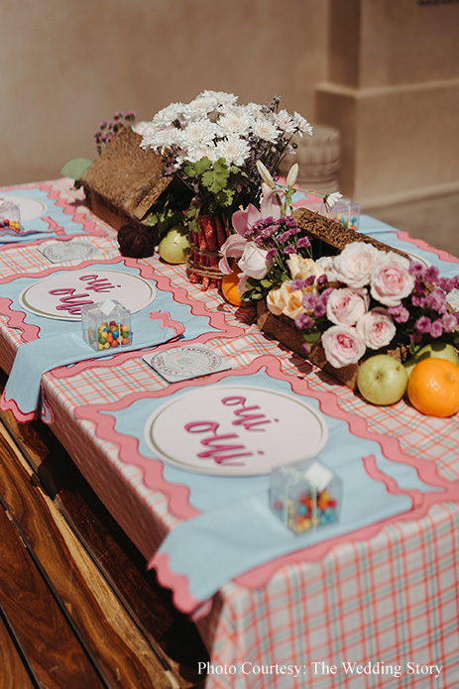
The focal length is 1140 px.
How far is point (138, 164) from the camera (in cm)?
210.3
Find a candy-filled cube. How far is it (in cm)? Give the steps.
Location: (305, 495)
Edges: (271, 476), (338, 513)
Span in pixels = sqrt((338 - 271)**2 + (513 - 476)**2) = 77 px
Actual span ~ 8.2 cm
Depth = focal length * actual span / span in pixels = 1140 * 8.2 / 77 = 121.4 cm
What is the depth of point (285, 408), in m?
1.437
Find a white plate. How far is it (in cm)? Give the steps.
Location: (235, 430)
Edges: (144, 430), (326, 428)
Span in pixels = sqrt((326 - 144)**2 + (430 - 428)**2) = 182 px
Actual span ~ 22.2 cm
Depth = focal length * actual span / span in pixels = 1140 * 22.2 / 182 = 139.1 cm
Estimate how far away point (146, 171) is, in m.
2.060
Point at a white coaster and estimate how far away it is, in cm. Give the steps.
Location: (185, 363)
Edges: (147, 363), (228, 364)
Span in pixels = sqrt((228 - 147)**2 + (364 - 363)**2) = 81 px
Actual span ~ 11.1 cm
Depth = focal length * actual span / span in pixels = 1140 * 11.1 / 81 = 156.2 cm
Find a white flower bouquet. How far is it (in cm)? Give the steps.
Location: (216, 167)
Edges: (188, 274), (242, 105)
Span in pixels = sqrt((242 - 188)**2 + (274 - 105)**2) = 177 px
Actual span ~ 27.3 cm
Depth = focal length * actual span / span in pixels = 1140 * 27.3 / 177 = 175.8 cm
